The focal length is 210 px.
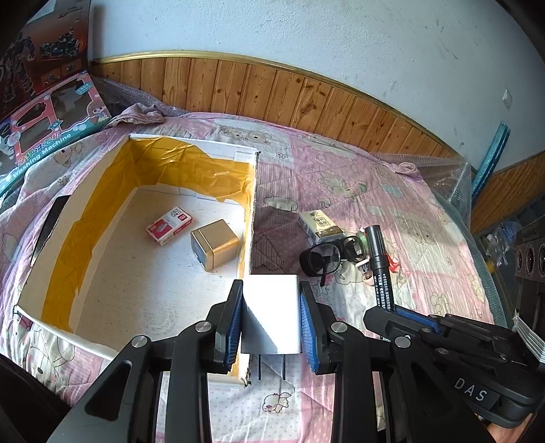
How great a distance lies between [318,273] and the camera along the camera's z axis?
0.336 metres

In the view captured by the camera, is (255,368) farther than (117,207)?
No

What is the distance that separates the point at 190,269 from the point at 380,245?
0.811ft

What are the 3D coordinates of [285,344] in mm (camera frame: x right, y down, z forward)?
(7, 60, 93)

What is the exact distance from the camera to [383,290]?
0.133m

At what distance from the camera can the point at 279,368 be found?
0.720 ft

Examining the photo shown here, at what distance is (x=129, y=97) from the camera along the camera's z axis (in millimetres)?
523

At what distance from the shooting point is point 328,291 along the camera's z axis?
0.317 metres

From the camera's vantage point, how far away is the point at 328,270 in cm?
34.4

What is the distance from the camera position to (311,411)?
0.182 meters

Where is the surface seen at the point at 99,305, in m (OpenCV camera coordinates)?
(-0.234, 0.110, 0.202)

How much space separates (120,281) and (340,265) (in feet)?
1.161

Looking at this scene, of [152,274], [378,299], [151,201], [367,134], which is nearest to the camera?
[378,299]

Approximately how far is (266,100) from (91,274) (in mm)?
665

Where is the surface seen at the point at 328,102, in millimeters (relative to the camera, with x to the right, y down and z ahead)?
(188, -402, 623)

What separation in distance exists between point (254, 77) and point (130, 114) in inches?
15.41

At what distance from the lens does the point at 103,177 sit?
234 mm

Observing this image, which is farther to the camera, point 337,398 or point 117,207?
point 117,207

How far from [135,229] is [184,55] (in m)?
0.567

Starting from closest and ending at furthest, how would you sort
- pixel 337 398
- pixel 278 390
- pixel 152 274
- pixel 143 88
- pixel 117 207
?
1. pixel 337 398
2. pixel 278 390
3. pixel 152 274
4. pixel 117 207
5. pixel 143 88

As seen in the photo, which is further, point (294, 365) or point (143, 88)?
point (143, 88)

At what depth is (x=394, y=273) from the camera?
0.379m

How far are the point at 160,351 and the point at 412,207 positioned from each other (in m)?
0.746
